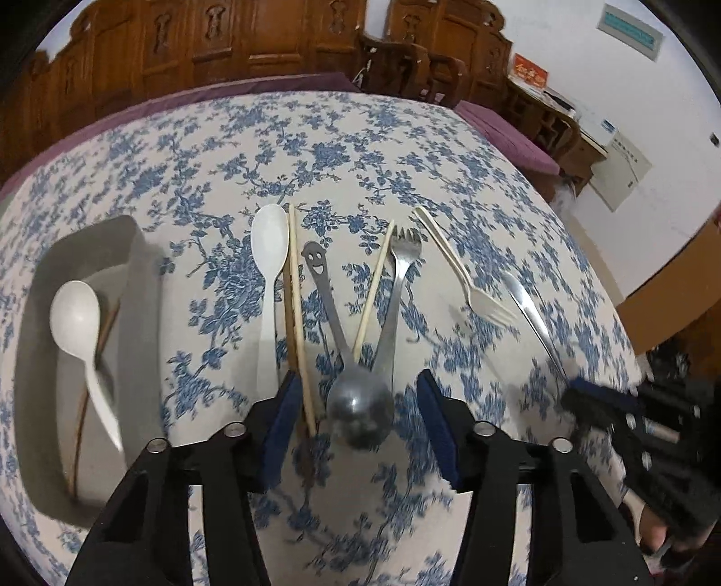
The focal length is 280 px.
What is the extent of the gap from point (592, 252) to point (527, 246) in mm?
1517

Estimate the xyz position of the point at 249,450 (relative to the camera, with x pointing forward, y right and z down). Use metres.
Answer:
(0.068, -0.032, 0.042)

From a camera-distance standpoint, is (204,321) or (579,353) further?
(579,353)

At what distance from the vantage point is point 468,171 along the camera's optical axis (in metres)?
0.355

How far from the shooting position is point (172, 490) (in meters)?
0.050

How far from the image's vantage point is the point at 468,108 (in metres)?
0.882

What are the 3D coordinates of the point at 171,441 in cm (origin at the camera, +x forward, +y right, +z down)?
(13.0, -12.0, 8.6)

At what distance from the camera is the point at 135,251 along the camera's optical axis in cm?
13.6

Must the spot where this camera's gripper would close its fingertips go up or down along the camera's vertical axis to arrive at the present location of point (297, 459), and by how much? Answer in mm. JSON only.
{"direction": "down", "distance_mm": 57}

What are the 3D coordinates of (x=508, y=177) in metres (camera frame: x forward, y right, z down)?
(0.388, 0.255, -0.221)

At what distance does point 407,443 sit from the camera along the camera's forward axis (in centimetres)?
16.3

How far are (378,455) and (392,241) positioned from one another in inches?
6.76

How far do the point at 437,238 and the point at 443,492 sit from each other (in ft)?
0.728

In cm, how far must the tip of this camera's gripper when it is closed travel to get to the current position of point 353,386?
3.8

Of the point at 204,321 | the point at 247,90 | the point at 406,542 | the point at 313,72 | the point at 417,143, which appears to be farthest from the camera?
the point at 313,72

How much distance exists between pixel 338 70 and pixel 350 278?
1.112 m

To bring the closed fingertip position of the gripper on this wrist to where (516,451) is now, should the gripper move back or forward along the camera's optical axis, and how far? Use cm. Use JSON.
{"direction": "back", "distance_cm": 6.7}

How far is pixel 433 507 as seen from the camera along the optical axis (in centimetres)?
14.2

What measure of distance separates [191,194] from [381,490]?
310 mm

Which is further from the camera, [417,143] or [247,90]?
[247,90]

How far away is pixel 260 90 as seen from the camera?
659mm

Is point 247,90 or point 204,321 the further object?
point 247,90

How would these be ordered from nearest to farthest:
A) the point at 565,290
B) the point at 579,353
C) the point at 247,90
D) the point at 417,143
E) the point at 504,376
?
1. the point at 504,376
2. the point at 579,353
3. the point at 565,290
4. the point at 417,143
5. the point at 247,90

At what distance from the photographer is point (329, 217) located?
247mm

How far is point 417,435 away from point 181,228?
25.8 cm

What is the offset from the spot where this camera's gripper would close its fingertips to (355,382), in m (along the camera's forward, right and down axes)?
(0.037, -0.003, 0.012)

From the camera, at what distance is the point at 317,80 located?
29.59 inches
